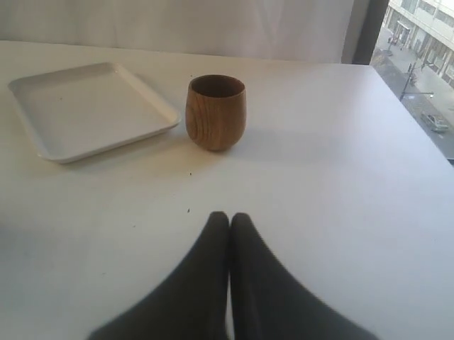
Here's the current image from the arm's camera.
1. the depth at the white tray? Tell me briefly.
0.502 m or so.
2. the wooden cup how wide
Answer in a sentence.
My estimate is 0.073 m.
